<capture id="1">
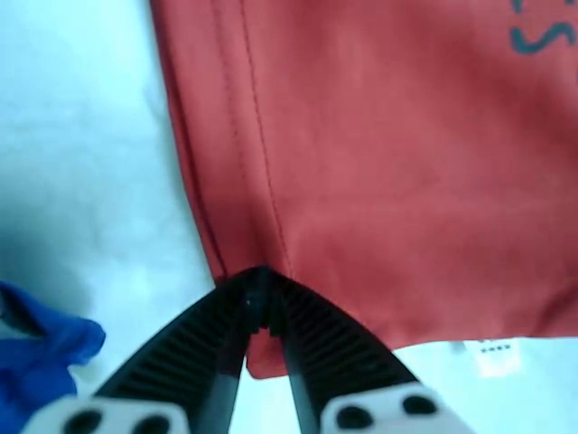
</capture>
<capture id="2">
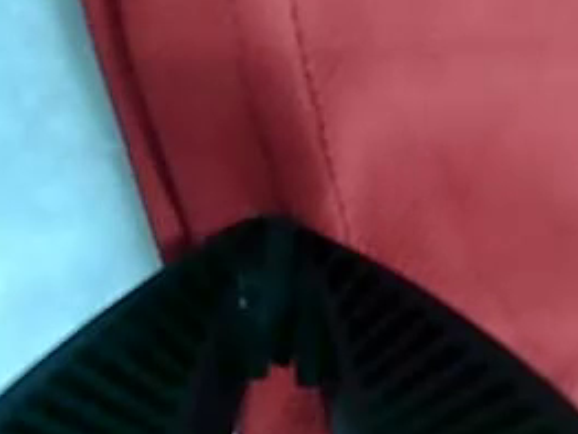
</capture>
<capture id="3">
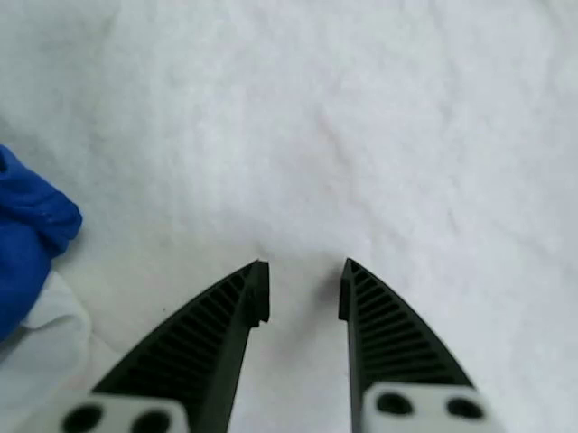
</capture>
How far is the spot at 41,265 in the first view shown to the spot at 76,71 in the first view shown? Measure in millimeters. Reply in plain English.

Measured in 3D, the distance from the spot at 41,265 in the first view shown to the spot at 76,71 in the first view shown is 58 mm.

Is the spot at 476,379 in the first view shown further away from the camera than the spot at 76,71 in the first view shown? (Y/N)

Y.

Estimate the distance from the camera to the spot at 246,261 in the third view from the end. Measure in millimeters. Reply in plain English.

Relative to the camera, the spot at 246,261 in the third view from the end sits at a depth of 127 mm.

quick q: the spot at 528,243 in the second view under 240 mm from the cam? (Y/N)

Y.

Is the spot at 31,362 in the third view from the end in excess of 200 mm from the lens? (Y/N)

N.

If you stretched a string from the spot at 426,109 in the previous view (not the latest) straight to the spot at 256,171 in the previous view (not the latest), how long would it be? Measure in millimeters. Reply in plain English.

As the crow flies, the spot at 426,109 in the previous view (not the latest) to the spot at 256,171 in the previous view (not the latest) is 24 mm.

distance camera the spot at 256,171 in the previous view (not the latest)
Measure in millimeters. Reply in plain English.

From where the picture was taken, the spot at 256,171 in the previous view (not the latest) is about 131 mm away.

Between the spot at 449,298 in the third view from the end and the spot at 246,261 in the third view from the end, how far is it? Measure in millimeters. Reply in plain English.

The direct distance between the spot at 246,261 in the third view from the end and the spot at 449,298 in the third view from the end works out to 75 mm.

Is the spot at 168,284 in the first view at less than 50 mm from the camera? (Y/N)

N.

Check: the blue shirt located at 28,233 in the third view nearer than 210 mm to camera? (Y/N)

Y.

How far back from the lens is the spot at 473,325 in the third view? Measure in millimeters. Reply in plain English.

In camera coordinates, the spot at 473,325 in the third view has a depth of 121 mm.

